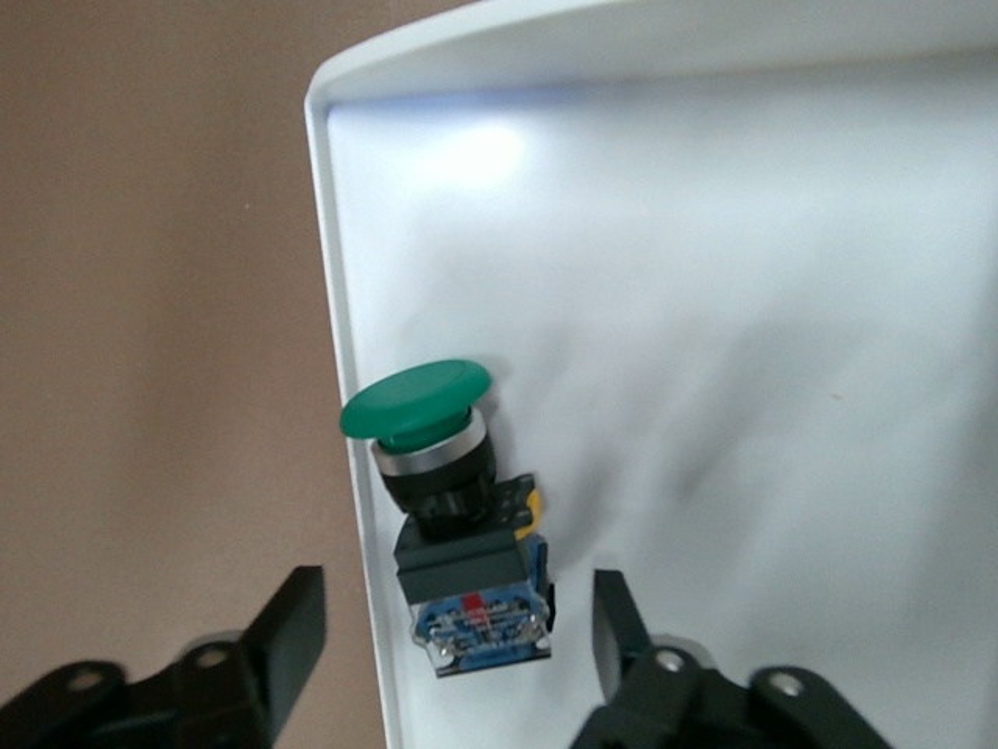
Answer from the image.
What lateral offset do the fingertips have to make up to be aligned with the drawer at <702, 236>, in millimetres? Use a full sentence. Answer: The left/right gap between the gripper fingers and the drawer at <702, 236> measures 63 millimetres to the right.
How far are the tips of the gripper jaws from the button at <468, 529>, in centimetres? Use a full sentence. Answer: The button at <468, 529> lies roughly 1.9 centimetres from the fingertips.
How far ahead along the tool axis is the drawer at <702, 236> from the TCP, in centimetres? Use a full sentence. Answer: Looking down the gripper's axis, the fingertips are behind the drawer at <702, 236> by 0.5 centimetres.
